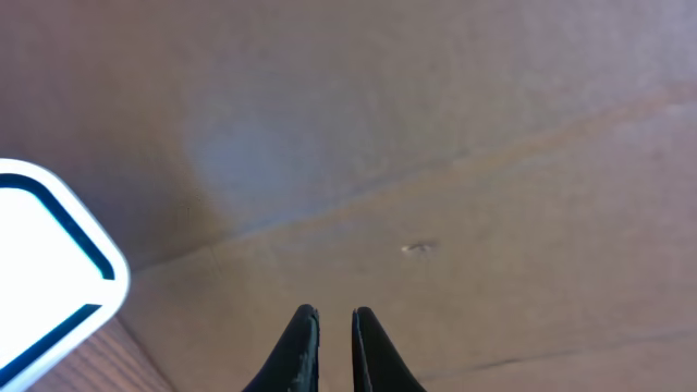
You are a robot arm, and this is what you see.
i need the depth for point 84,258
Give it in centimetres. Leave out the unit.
16.5
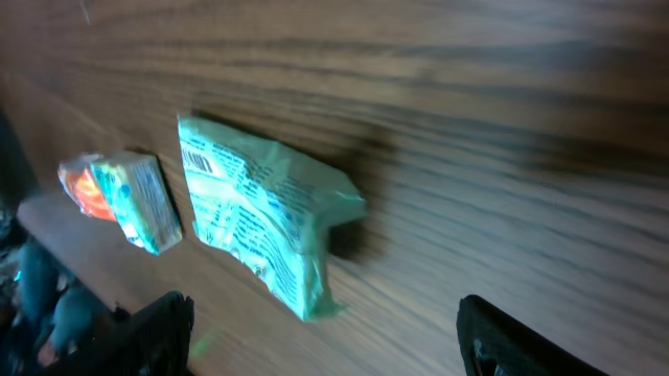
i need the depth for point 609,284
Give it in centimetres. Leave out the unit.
10.9
